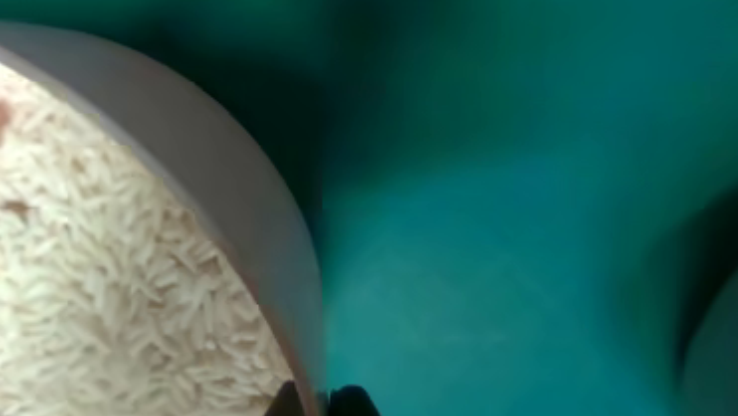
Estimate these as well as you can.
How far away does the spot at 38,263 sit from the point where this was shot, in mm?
116

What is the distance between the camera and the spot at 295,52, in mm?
119

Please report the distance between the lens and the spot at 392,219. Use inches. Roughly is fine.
5

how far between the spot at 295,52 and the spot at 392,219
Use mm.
38

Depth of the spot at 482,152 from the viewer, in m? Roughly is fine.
0.12

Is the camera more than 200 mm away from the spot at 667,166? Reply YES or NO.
NO.

